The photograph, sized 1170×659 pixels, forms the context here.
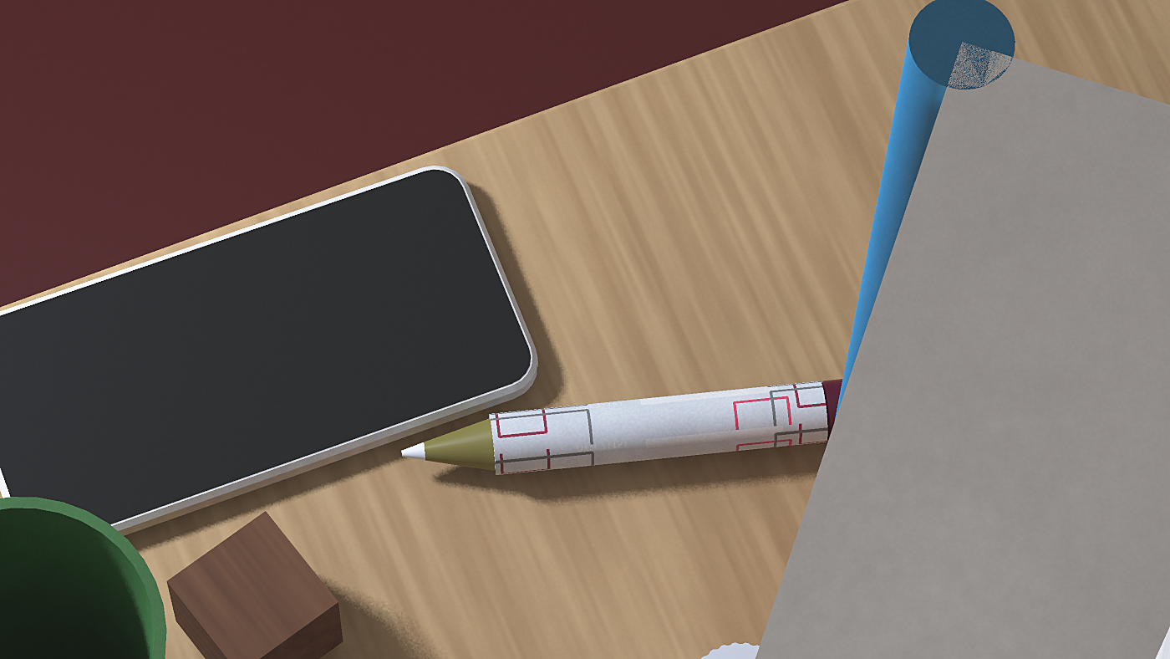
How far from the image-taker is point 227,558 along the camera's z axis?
1111mm

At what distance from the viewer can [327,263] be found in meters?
1.172

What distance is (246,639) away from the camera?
1.102 m

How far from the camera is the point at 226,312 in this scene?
1.166 m

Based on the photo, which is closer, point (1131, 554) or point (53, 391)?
point (1131, 554)

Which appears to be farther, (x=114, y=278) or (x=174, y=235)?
(x=174, y=235)

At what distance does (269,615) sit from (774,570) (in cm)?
14.4

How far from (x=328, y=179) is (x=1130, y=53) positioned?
948mm

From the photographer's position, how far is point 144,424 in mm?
1152

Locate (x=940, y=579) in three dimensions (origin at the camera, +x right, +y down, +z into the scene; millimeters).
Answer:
(56, 39, 644)

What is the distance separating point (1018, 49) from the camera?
1.212 metres

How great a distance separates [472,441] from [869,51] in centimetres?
17.4

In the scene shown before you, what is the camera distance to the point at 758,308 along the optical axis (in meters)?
1.178

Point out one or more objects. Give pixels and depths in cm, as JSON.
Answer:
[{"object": "cube", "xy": [256, 600], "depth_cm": 110.6}, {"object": "marker", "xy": [640, 429], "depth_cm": 114.5}]

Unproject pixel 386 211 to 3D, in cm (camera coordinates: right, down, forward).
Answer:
(-5.7, -3.4, 117.9)

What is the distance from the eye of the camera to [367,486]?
3.789ft

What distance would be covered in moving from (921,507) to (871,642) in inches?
0.95

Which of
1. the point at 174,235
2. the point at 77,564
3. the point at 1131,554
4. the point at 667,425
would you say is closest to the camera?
the point at 1131,554
